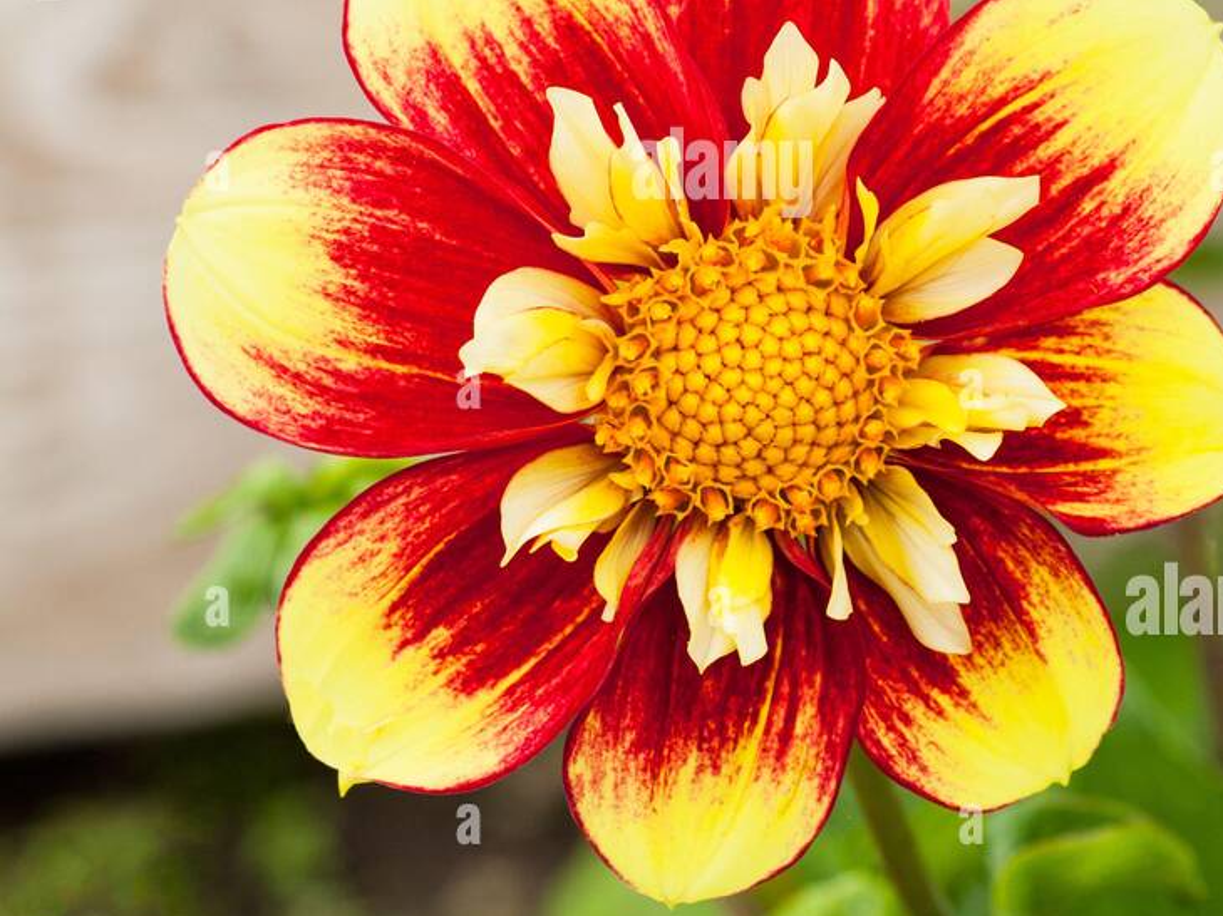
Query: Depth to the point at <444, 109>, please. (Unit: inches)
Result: I'd say 10.8 inches.
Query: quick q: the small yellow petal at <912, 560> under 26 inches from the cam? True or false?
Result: true
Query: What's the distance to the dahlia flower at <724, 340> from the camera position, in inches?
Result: Looks like 10.8 inches.
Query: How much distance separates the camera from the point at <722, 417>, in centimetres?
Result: About 27.3 centimetres from the camera.
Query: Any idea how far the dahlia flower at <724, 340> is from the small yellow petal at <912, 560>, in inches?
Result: It's about 1.0 inches.
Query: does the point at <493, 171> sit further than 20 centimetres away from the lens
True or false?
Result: true
